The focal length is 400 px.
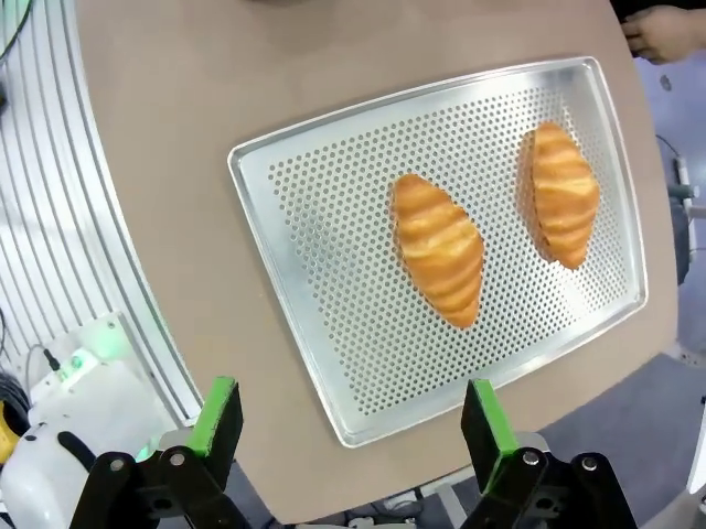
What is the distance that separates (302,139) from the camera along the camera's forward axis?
33.1 centimetres

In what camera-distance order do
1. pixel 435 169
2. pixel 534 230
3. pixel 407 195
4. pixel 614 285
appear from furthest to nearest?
pixel 614 285
pixel 534 230
pixel 435 169
pixel 407 195

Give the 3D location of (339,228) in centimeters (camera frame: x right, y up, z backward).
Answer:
(-1.3, 3.9, -34.9)

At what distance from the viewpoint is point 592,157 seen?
14.59 inches

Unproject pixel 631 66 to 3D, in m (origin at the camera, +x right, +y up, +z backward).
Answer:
(0.340, 0.253, -0.358)

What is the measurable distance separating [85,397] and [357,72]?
463 millimetres

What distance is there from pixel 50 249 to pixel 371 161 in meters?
0.45

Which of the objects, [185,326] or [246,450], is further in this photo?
[246,450]

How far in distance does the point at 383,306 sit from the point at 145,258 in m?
0.23

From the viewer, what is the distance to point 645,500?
1802 millimetres

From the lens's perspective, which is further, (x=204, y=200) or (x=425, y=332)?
(x=425, y=332)

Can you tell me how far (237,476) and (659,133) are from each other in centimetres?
227.0

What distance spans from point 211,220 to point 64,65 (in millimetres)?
365

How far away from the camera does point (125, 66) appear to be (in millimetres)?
294

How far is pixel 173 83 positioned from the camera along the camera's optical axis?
1.003 ft

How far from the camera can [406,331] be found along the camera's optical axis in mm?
375

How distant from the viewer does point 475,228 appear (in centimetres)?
33.0

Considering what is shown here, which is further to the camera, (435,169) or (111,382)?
(111,382)

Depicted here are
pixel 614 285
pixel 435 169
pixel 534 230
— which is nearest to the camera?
pixel 435 169

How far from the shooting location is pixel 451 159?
13.79 inches

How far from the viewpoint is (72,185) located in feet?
1.39

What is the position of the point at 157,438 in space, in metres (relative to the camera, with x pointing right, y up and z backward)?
(-0.279, -0.234, -0.485)

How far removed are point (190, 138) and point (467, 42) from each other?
0.27 metres
